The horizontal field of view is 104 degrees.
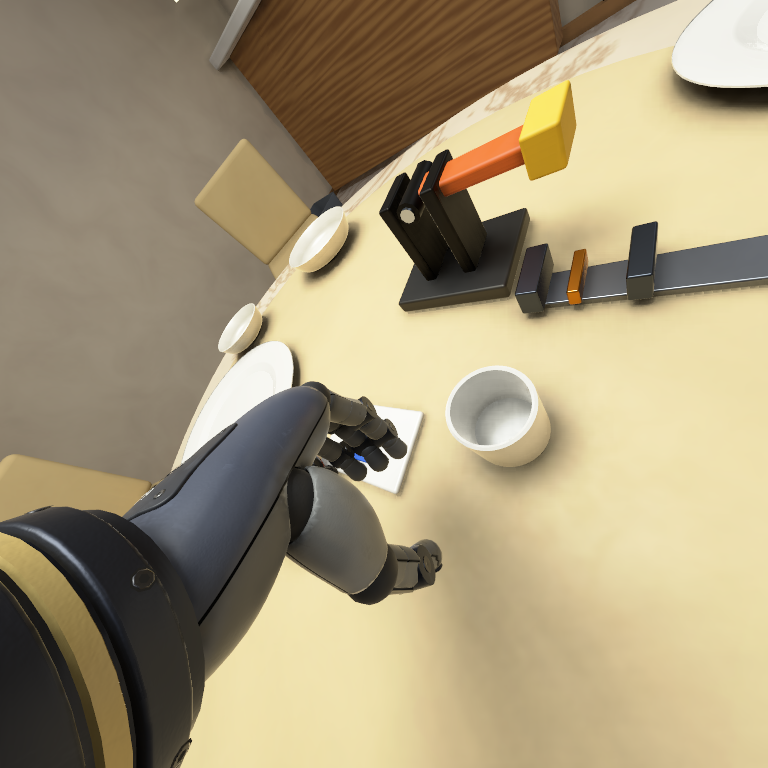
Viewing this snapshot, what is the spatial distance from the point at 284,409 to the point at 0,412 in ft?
9.281

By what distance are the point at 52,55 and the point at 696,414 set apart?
3512 millimetres

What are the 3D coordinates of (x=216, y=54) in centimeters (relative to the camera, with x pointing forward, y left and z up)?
(242.8, 135.6, 266.7)

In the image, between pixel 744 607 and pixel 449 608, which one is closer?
pixel 744 607

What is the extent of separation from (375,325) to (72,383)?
2.597 m

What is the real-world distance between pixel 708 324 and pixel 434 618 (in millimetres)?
297

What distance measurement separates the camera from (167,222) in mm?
2350

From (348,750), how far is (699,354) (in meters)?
0.389

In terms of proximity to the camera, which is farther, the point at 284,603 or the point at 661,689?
the point at 284,603

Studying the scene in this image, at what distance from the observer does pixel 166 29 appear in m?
2.285

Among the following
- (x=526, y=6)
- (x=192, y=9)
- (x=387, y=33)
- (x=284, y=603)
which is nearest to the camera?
(x=284, y=603)

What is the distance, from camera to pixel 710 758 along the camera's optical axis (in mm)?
140

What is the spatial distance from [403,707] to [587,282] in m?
0.377

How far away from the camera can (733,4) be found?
1.054 ft

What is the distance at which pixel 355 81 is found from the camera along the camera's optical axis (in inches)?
94.75

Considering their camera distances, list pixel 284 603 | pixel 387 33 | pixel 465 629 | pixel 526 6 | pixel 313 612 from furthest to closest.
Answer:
pixel 387 33
pixel 526 6
pixel 284 603
pixel 313 612
pixel 465 629

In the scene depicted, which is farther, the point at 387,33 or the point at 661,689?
the point at 387,33

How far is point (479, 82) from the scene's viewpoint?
215.5 centimetres

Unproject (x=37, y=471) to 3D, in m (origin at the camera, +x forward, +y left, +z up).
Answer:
(1.160, 1.340, -0.338)

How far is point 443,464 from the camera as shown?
28.8cm

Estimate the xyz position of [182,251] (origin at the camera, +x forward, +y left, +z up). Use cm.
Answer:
(243.3, 163.4, 107.4)

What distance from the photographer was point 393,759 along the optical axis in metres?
0.209

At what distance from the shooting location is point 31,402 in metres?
1.887
